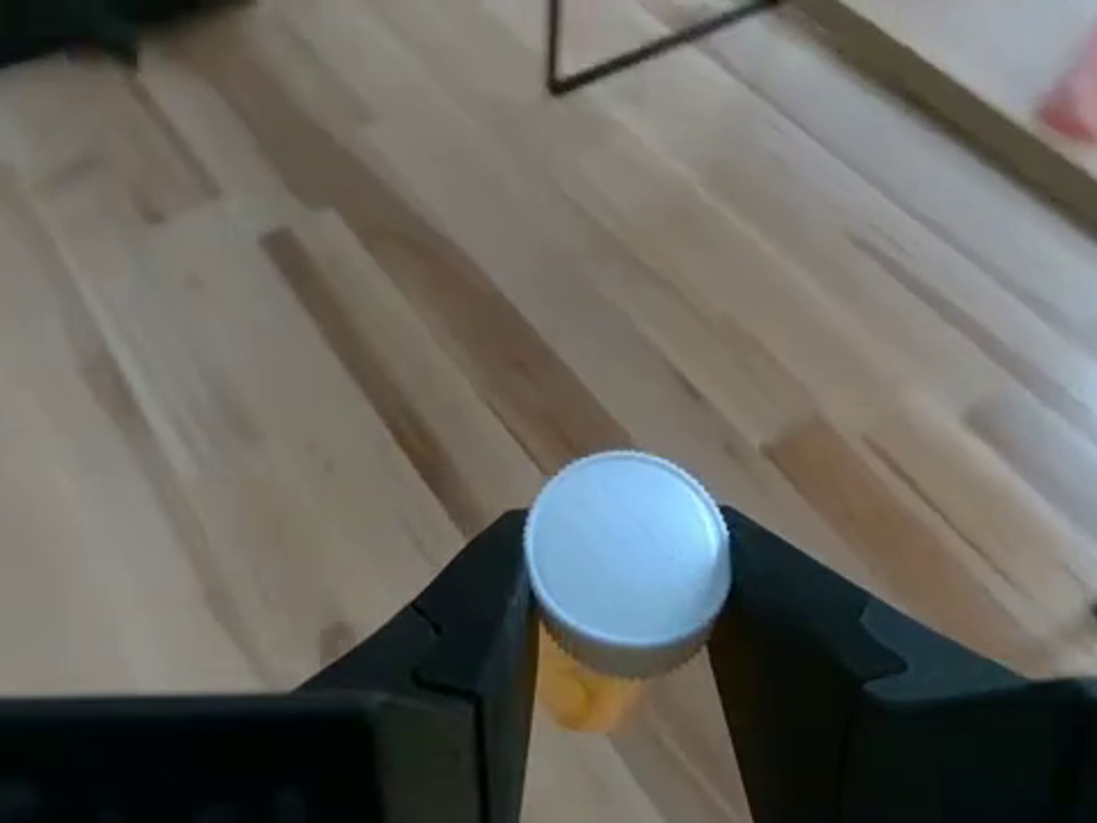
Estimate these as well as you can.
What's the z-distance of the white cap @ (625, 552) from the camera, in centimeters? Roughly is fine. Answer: 9 centimeters
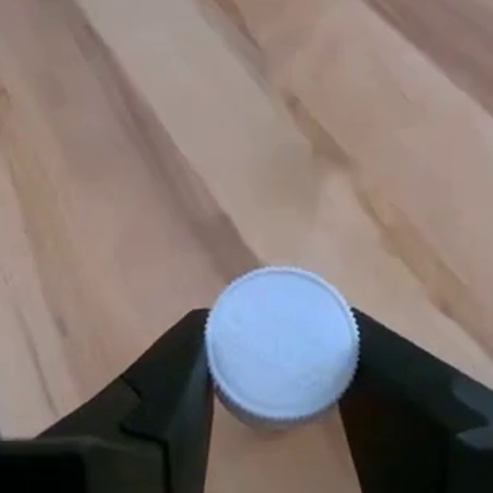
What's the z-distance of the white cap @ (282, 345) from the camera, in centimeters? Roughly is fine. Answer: 9 centimeters
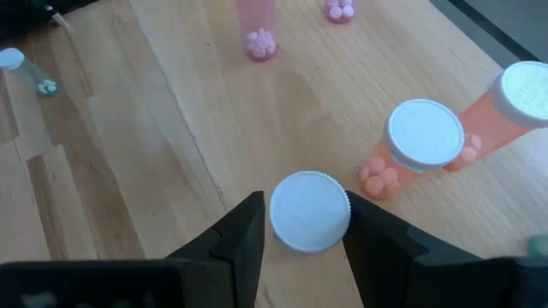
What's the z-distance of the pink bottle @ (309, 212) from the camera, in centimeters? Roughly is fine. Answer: 9 centimeters
